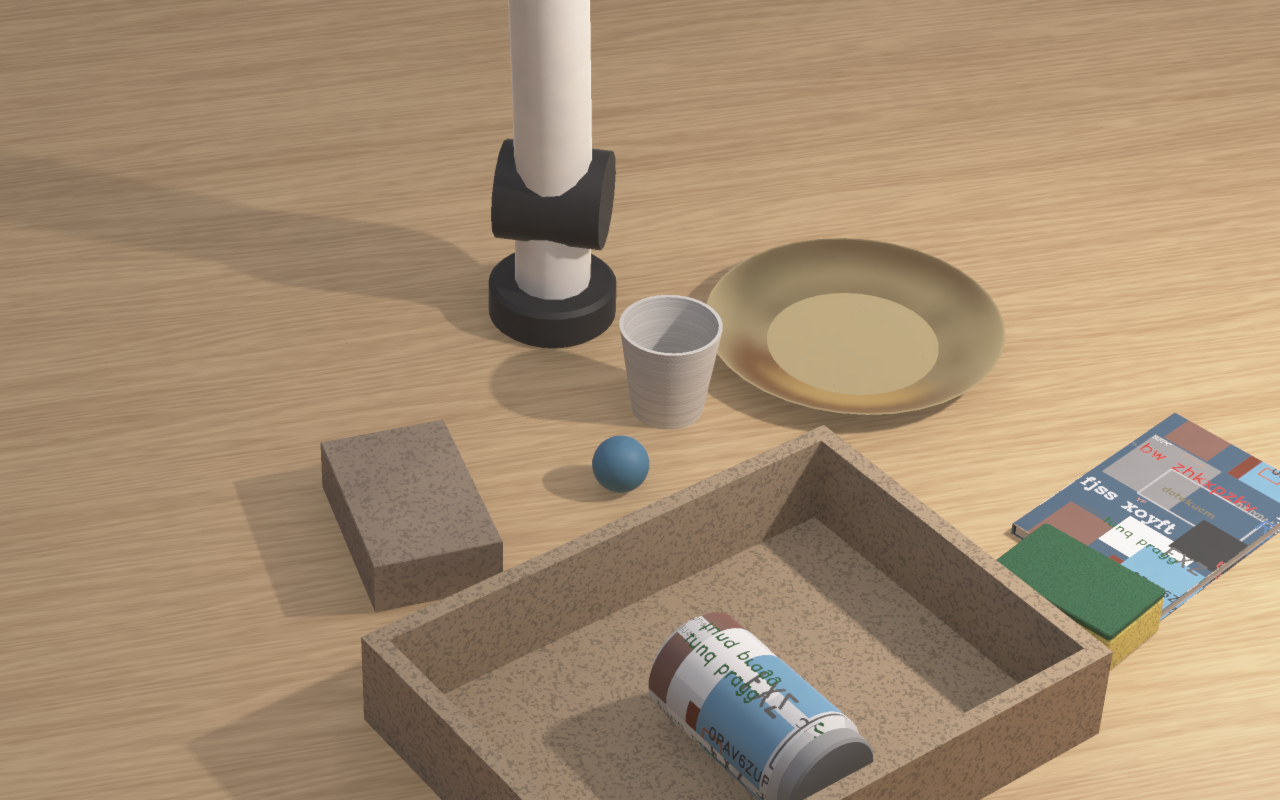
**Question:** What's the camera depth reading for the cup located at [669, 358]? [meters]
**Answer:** Approx. 2.19 metres.

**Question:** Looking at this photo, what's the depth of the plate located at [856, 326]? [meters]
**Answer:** Approx. 2.36 metres.

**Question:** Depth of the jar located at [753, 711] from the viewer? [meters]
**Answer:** Approx. 1.89 metres.

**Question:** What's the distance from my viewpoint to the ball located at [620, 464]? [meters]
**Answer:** Approx. 2.16 metres.

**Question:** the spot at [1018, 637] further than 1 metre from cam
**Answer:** Yes.

